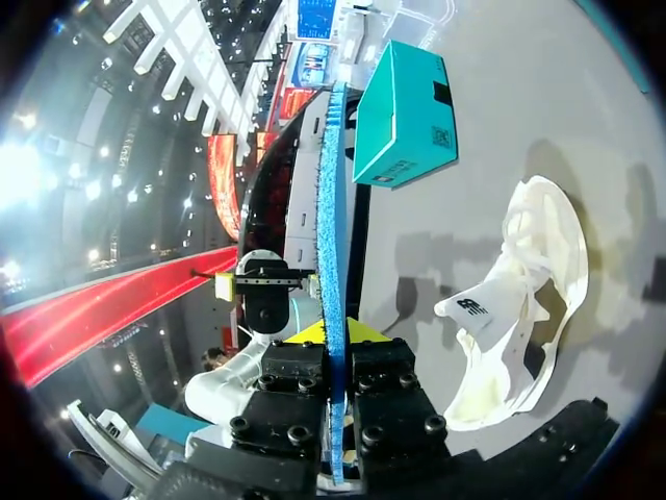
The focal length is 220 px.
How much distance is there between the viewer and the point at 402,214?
64.0 centimetres

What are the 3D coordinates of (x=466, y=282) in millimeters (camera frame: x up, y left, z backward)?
(-73, -229, -331)

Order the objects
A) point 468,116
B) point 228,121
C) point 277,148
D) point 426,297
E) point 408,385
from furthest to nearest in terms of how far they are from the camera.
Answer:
point 228,121 > point 277,148 > point 426,297 > point 468,116 > point 408,385

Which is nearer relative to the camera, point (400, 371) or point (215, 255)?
point (400, 371)

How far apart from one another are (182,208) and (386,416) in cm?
680.8

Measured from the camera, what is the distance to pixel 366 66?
12.500 ft

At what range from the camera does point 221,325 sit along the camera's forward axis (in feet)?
19.332

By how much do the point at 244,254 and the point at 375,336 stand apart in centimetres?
265.8

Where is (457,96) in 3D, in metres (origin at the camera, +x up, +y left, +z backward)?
(0.303, -0.257, -0.338)

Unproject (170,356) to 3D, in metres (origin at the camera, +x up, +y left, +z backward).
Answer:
(-3.357, 4.778, -4.370)

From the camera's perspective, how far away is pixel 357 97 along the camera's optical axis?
8.094 ft

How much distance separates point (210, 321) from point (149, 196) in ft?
13.525

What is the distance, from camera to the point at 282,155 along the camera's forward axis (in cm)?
254.0

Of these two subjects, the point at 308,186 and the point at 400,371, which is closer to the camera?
the point at 400,371

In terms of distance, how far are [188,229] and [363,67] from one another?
6.382m

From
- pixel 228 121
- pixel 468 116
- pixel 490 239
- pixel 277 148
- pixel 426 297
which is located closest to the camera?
pixel 490 239

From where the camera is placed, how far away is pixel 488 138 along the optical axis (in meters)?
0.273

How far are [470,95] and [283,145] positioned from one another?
256.3 cm

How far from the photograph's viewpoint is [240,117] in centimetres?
587.5

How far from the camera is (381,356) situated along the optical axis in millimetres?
76

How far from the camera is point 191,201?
5475 mm

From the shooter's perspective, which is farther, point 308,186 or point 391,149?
point 308,186

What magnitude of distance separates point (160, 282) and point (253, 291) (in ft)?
20.098
